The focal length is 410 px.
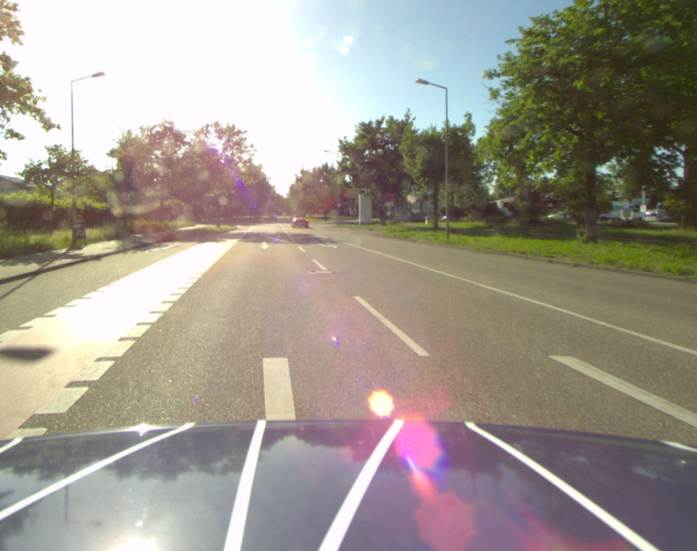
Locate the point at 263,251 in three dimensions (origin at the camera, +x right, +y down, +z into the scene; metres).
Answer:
(-3.81, -1.02, 17.30)

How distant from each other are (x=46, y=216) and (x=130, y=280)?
18.3 meters

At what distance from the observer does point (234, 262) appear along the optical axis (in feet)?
44.7

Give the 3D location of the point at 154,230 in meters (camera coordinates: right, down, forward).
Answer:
(-16.38, -3.56, 31.39)

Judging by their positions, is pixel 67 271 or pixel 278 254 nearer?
pixel 67 271

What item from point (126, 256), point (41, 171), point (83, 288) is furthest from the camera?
point (41, 171)

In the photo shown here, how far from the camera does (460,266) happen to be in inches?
549

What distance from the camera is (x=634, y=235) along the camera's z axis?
23.9 meters

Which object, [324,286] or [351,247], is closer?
[324,286]

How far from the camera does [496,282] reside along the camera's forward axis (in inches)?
435

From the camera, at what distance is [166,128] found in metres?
38.6

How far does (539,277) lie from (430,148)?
20.1 metres

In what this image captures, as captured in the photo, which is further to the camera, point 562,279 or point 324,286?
point 562,279

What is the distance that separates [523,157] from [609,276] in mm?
6650

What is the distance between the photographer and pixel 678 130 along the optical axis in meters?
13.9

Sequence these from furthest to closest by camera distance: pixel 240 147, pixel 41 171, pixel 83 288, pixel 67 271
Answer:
pixel 240 147
pixel 41 171
pixel 67 271
pixel 83 288

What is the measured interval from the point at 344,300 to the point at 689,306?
6336mm

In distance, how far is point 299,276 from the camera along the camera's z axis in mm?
10554

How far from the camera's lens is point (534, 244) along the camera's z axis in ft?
62.8

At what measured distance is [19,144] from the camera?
11311 mm

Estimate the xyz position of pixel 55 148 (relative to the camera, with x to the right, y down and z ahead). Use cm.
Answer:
(-1604, -676, 1877)

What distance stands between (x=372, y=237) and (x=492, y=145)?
10710mm

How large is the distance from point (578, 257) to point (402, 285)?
8.17m
